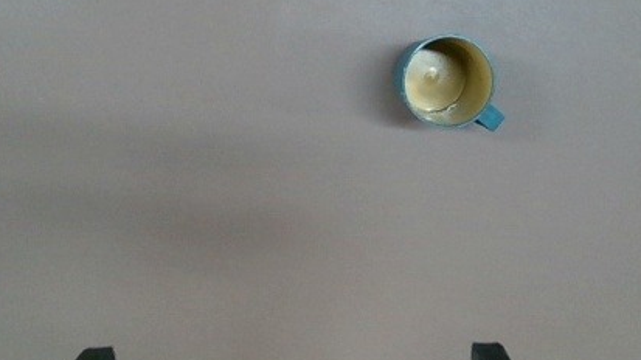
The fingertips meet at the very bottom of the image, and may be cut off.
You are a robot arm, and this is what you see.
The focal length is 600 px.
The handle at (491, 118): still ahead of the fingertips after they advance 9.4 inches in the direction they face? Yes.
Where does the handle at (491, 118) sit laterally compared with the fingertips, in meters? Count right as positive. 0.156
